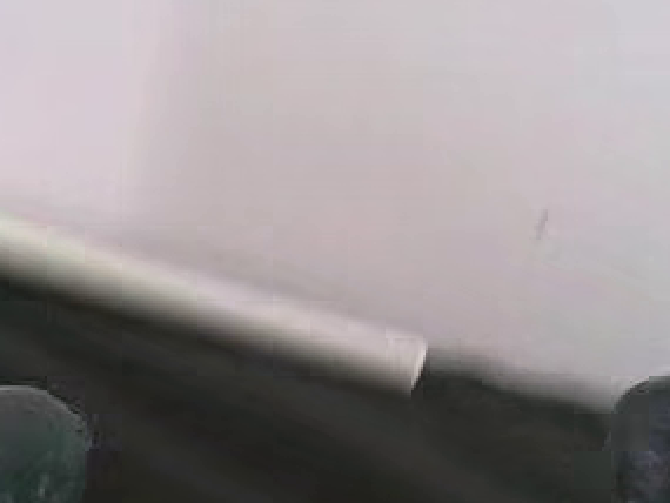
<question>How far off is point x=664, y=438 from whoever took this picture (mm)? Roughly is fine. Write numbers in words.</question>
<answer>eighty-nine millimetres</answer>
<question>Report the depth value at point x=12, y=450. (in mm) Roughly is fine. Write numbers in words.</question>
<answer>seventy-nine millimetres</answer>
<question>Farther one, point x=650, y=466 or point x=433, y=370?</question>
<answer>point x=433, y=370</answer>
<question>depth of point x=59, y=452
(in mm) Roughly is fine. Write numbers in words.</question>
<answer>eighty-six millimetres</answer>
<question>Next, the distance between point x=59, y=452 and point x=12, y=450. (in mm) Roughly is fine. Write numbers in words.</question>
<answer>eight millimetres</answer>
